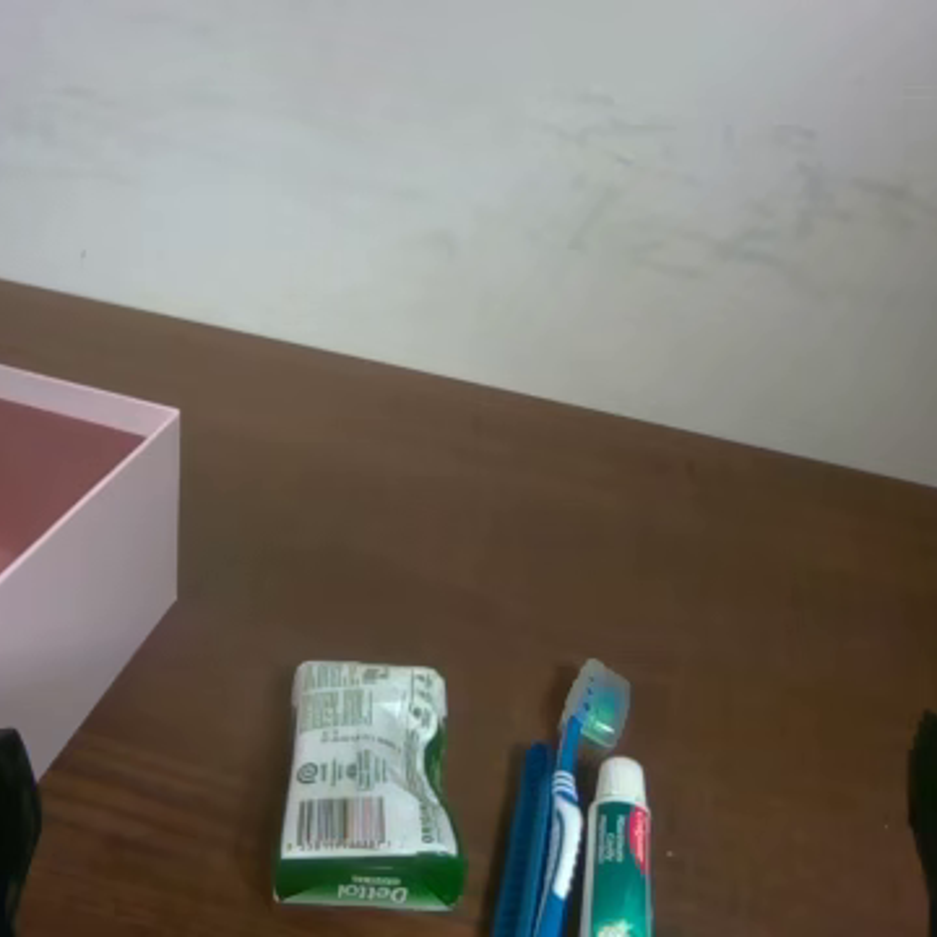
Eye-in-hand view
<question>From the end effector's own viewpoint, up or down to point at the green soap packet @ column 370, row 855?</question>
<answer>down</answer>
<question>Determine the axial distance between the fingertips and the toothbrush @ column 599, row 693. (in millimeters)</question>
<answer>approximately 203 mm</answer>
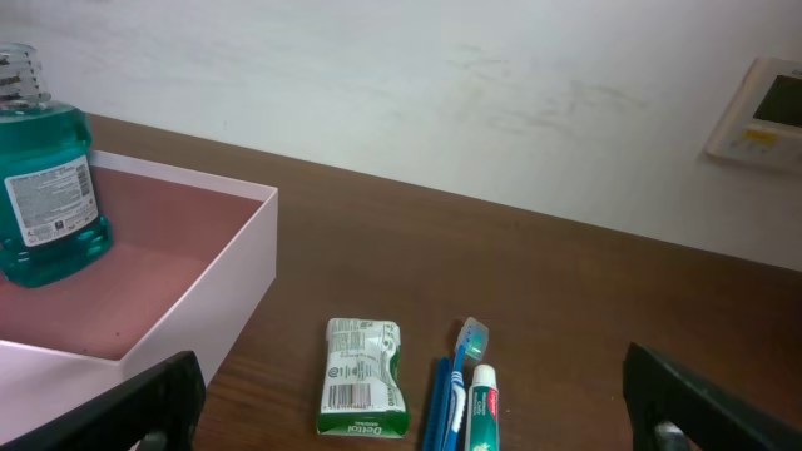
<question>From the end effector's own viewpoint, up or down to point at the green soap packet?</question>
<answer>down</answer>
<question>Determine the axial distance between the fingertips and the bottle @ column 54, row 224. (in millimeters)</question>
<answer>approximately 207 mm</answer>
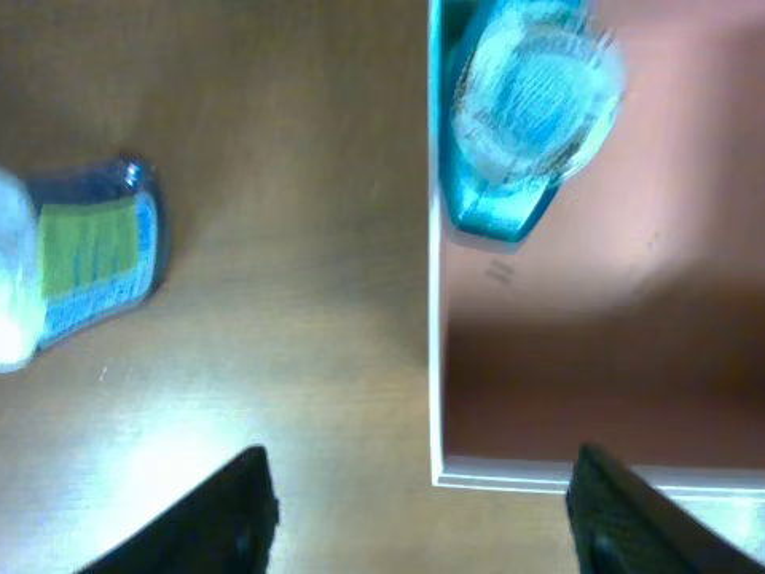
<question>Determine the axial distance between the fingertips and the bottle @ column 40, row 247. (in millimeters)</question>
<answer>approximately 121 mm</answer>
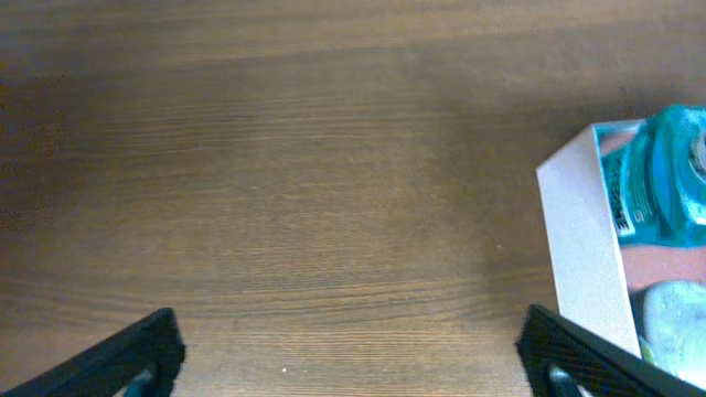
<question>Determine the axial distance between the fingertips and the teal mouthwash bottle. (in millimeters)</question>
<answer>approximately 108 mm</answer>
